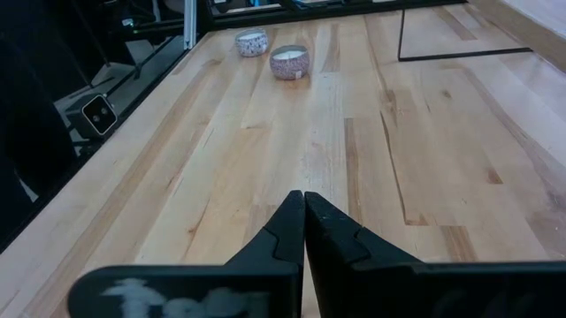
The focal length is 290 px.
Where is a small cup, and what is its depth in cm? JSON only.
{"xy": [252, 41], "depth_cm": 52.8}
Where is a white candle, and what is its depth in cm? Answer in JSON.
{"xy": [289, 54], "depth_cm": 44.4}
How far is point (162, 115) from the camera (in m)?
0.427
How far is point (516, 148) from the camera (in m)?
0.273
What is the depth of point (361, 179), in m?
0.273
